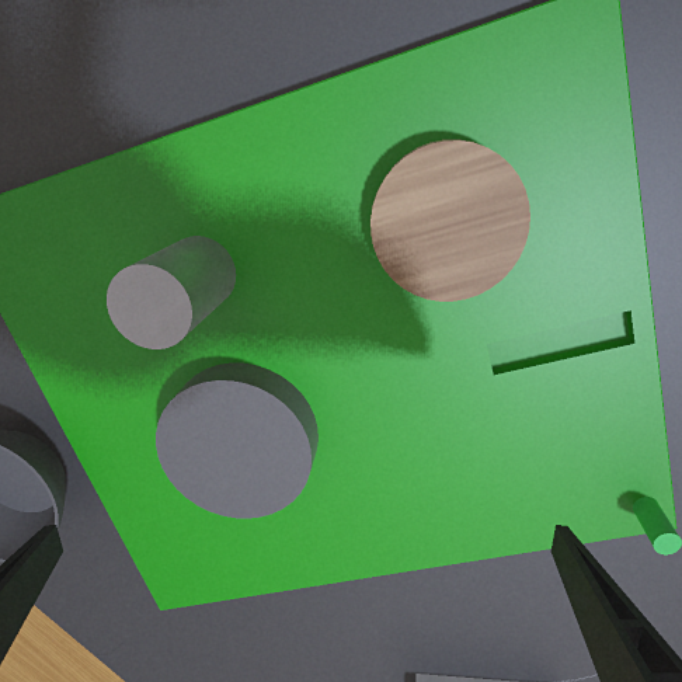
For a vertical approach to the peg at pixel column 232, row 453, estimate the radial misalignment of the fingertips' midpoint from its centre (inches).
1.7 inches

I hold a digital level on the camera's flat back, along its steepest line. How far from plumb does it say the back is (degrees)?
69°

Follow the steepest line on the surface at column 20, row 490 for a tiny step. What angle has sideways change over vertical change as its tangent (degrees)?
90°

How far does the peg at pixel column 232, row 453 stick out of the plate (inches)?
0.6 inches

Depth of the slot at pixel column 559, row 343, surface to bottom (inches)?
0.2 inches

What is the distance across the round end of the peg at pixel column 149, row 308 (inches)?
0.9 inches

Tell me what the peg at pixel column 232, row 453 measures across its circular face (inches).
2.1 inches

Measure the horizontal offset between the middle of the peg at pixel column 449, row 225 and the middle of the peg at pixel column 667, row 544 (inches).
4.9 inches

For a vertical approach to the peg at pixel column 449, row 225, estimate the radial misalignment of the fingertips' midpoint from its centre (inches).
2.4 inches

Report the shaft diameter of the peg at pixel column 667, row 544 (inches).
0.3 inches

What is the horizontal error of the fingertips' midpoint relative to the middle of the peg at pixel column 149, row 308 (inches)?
2.3 inches

